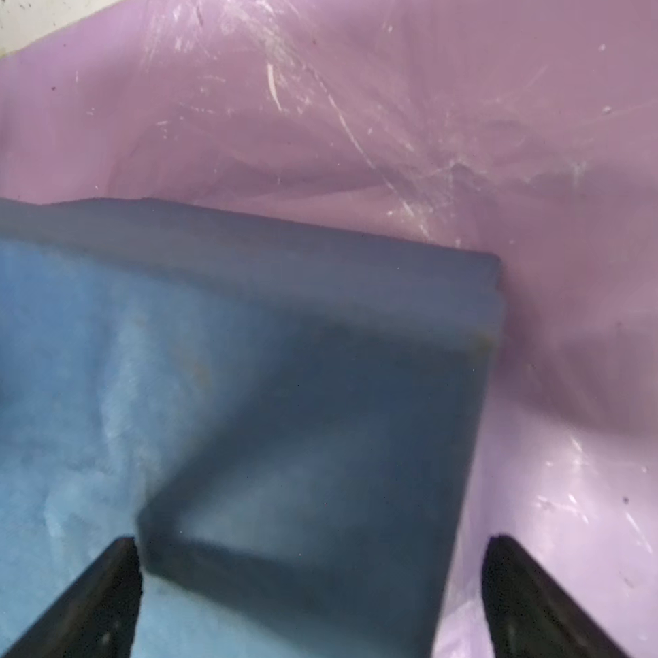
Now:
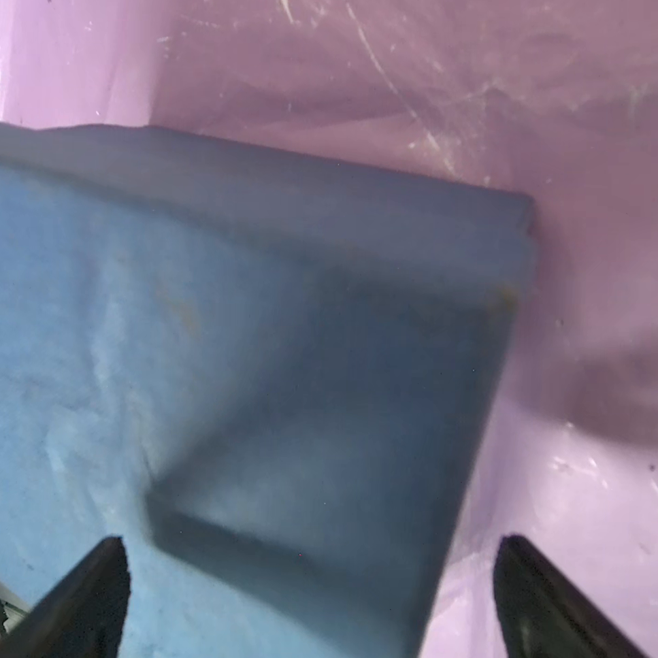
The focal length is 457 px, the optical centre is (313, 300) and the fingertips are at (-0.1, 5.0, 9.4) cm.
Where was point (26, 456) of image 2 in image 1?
[20, 523]
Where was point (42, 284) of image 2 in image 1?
[54, 349]
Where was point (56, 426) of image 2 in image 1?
[56, 489]
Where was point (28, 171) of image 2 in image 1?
[49, 245]
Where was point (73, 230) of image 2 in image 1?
[93, 297]
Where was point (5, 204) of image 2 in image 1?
[23, 276]
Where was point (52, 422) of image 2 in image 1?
[53, 485]
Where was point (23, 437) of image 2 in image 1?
[19, 504]
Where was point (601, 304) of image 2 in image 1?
[565, 349]
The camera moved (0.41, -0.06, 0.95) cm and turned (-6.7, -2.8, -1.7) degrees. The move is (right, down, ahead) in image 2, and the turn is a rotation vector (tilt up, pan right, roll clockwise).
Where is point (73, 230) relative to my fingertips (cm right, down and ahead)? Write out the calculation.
In image 1: (93, 297)
Lens distortion: small
Without the rotation = (93, 297) rotated by (6.7, 2.8, 1.7) degrees = (119, 238)
Shift in x = 119 - 73 = 46 px
Pixels from centre = 119 - 313 = -194 px
Depth = (focal length · move right - pixels from centre · move ahead) / shift = (457 · 0.41 - (-194) · 0.95) / 46 = (187.37 - (-184.3)) / 46 = 371.67 / 46 = 8.1 cm
Right of the camera = (x - centre x) · depth / focal length = (73 - 313) · 8.1 / 457 = -4.3 cm
Down from the camera = (y - centre y) · depth / focal length = (230 - 300) · 8.1 / 457 = -1.2 cm
Offset = (right, down, depth) - fingertips = (-4.3, -1.2, 8.1) - (-0.1, 5.0, 9.4) = (-4.2, -6.2, -1.3) cm
Between the fingers? no
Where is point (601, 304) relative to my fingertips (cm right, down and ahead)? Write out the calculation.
In image 1: (565, 349)
Lens distortion: small
Without the rotation = (565, 349) rotated by (6.7, 2.8, 1.7) degrees = (592, 304)
Shift in x = 592 - 601 = -9 px, too small to triangulate
Depth by eye ≈ 10.9 cm
Right of the camera = (x - centre x) · depth / focal length = (601 - 313) · 10.9 / 457 = 6.9 cm
Down from the camera = (y - centre y) · depth / focal length = (304 - 300) · 10.9 / 457 = 0.1 cm
Offset = (right, down, depth) - fingertips = (6.9, 0.1, 10.9) - (-0.1, 5.0, 9.4) = (7.0, -4.9, 1.5) cm
Between the fingers? no
